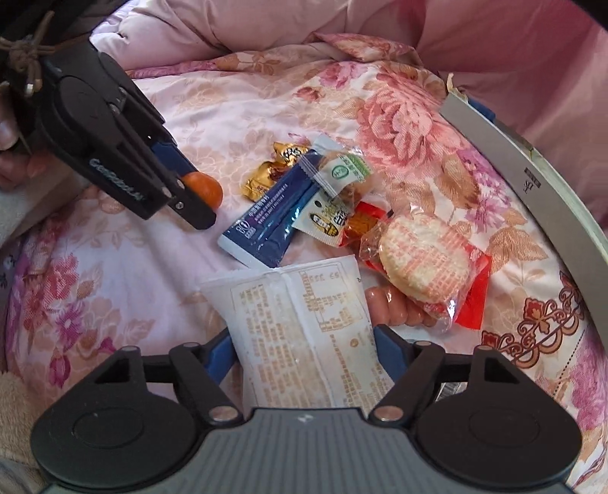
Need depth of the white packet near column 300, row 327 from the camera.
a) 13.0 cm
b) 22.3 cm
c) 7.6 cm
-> a)
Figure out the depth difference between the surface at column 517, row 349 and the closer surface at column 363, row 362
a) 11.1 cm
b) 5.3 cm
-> b)
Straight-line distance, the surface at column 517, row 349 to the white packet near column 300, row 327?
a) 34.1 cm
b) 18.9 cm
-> b)
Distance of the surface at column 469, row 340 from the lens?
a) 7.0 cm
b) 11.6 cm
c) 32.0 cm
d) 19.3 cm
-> d)
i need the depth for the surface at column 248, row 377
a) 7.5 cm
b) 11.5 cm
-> b)
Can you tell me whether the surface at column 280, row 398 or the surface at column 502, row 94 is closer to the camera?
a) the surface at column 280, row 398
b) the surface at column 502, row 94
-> a)
